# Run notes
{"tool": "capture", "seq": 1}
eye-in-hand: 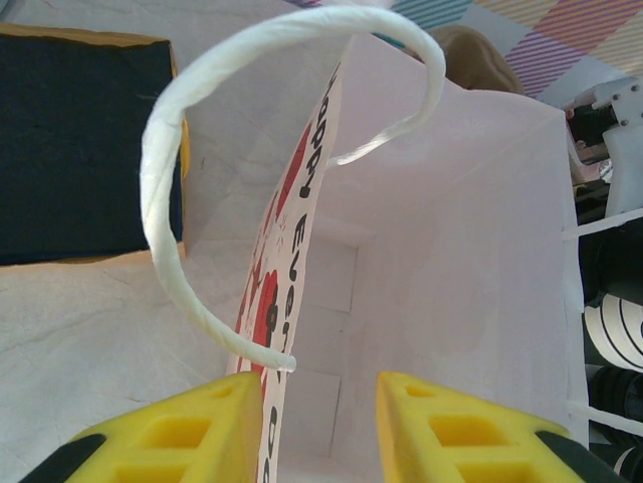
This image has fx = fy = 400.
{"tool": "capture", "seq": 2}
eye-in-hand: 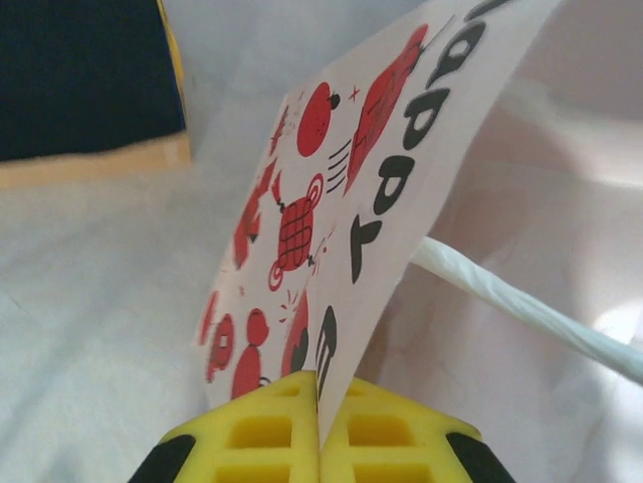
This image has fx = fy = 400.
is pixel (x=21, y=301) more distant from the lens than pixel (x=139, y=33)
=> Nope.
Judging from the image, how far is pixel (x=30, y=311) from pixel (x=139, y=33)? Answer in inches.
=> 11.2
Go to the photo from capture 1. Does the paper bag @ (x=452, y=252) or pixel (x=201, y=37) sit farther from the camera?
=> pixel (x=201, y=37)
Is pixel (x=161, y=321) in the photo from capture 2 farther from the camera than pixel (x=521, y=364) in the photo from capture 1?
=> Yep.
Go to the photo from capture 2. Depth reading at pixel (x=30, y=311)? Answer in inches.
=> 13.0
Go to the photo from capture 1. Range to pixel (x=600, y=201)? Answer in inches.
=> 9.0
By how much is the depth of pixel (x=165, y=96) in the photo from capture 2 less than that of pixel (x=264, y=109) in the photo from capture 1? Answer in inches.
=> 3.1
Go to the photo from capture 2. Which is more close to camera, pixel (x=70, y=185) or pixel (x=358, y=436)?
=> pixel (x=358, y=436)
